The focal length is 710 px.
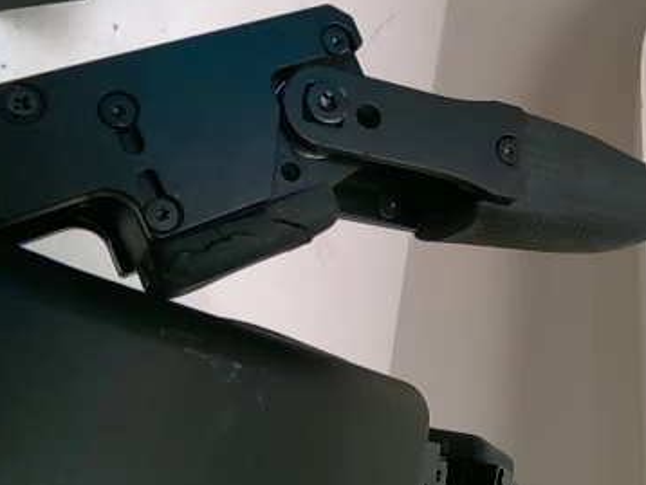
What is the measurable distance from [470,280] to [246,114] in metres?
0.665

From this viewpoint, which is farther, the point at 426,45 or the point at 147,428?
the point at 426,45

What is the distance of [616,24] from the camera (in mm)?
811

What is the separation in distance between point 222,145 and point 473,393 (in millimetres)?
634

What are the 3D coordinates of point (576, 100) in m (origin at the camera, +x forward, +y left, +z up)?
(0.786, -0.290, 0.163)

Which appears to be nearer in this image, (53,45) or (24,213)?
(24,213)

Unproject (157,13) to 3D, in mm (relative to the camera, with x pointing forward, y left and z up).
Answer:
(311, 72, 100)

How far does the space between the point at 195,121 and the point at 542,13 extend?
862 mm

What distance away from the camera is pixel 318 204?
91mm

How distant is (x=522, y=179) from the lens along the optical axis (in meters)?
0.100

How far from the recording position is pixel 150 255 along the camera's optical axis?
0.275ft

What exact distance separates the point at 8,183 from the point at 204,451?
34mm

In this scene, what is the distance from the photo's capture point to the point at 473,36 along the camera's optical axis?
0.866m

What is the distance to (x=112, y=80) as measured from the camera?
0.265 feet

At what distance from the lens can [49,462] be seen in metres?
0.058

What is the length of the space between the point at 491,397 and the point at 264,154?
628 millimetres

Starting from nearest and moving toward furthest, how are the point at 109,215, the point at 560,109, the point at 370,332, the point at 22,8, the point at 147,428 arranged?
the point at 147,428 → the point at 109,215 → the point at 22,8 → the point at 370,332 → the point at 560,109

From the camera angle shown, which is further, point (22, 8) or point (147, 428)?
point (22, 8)

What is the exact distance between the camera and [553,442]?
25.02 inches

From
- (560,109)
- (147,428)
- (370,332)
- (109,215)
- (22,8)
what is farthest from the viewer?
(560,109)

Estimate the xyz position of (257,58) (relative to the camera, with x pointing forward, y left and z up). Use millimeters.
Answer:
(89, 8, 23)

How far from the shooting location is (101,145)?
80mm

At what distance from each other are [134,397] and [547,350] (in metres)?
0.659
